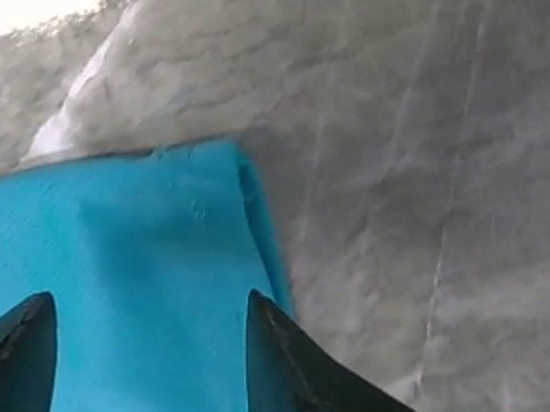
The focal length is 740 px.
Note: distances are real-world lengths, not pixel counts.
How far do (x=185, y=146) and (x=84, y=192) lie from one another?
0.089ft

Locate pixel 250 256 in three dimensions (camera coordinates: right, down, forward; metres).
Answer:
(-0.006, 0.012, 0.177)

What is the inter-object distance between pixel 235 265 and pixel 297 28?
57mm

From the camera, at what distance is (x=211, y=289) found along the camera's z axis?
7.06 inches

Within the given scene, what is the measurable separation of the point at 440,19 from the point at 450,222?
1.80 inches

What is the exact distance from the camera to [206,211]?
173 mm

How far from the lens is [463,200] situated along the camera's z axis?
0.173 metres

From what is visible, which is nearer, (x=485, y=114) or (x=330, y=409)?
(x=330, y=409)

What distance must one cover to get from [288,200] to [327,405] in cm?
8.7

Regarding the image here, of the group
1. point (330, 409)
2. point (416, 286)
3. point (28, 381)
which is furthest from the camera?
point (416, 286)

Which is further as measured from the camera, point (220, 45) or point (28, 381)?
point (220, 45)

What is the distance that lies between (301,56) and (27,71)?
2.44 inches

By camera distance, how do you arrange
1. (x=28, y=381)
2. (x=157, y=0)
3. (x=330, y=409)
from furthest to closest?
(x=157, y=0)
(x=28, y=381)
(x=330, y=409)

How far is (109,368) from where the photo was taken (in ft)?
0.612

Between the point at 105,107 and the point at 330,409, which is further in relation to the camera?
the point at 105,107

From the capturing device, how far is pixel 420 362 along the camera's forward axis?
18.6 cm

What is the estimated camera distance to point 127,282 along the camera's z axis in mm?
179

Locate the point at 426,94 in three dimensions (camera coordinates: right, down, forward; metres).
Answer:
(0.032, -0.024, 0.166)

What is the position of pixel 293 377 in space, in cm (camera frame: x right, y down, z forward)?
(0.2, 2.3, 9.9)

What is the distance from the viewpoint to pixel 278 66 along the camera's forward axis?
0.163m

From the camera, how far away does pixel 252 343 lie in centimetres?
13.6

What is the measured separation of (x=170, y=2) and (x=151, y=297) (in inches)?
2.79

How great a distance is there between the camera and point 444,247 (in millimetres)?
177
